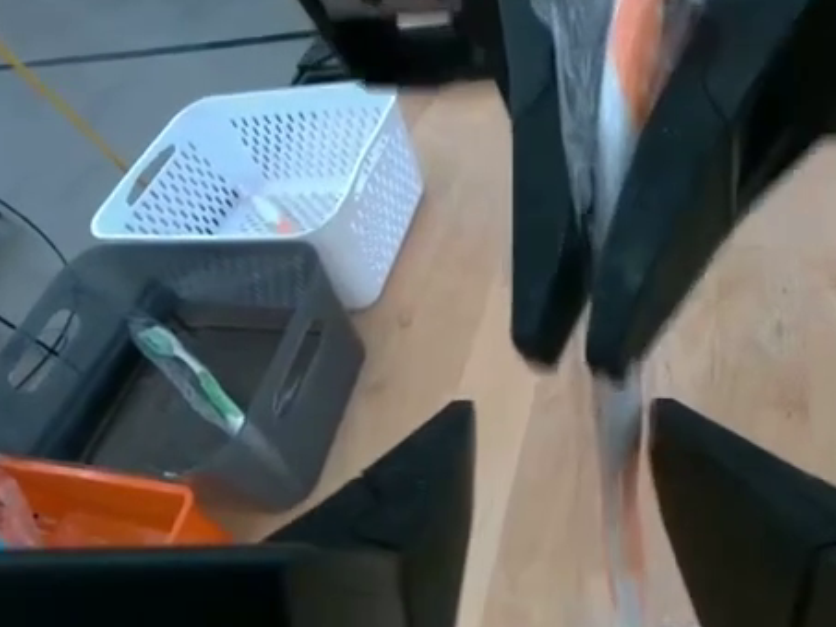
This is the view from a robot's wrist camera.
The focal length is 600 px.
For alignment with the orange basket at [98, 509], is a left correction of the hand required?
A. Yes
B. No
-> A
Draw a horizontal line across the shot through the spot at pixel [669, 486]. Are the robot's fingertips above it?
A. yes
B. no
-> A
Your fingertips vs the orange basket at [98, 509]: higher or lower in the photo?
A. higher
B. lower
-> A
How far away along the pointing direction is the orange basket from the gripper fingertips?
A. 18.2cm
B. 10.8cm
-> A
